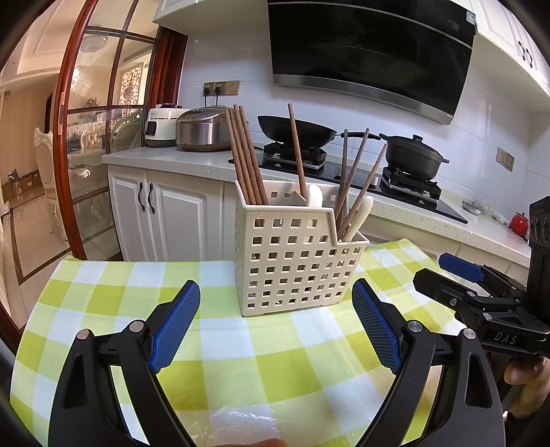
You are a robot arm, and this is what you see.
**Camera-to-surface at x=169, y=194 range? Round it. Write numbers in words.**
seventy centimetres

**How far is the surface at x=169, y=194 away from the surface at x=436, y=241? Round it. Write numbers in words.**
eighty-eight centimetres

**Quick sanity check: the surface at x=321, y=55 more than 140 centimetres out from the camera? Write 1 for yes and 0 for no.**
0

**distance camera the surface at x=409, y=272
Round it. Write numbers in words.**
thirty-six centimetres

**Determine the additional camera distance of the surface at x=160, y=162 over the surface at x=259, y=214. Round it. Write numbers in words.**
forty-six centimetres

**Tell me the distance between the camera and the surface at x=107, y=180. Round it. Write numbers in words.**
ninety-seven centimetres

